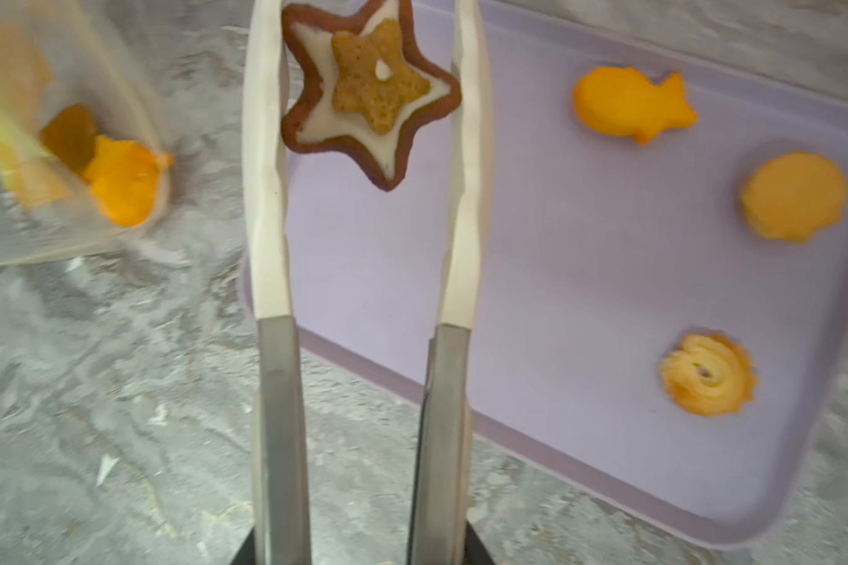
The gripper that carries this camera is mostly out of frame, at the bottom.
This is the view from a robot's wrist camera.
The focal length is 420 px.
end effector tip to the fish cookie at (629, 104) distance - 246 mm
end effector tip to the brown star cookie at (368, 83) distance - 109 mm
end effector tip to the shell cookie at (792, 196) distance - 261 mm
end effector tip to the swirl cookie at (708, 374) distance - 217 mm
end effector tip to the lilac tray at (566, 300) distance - 189 mm
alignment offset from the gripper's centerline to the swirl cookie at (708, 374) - 176 mm to the right, 40 mm down
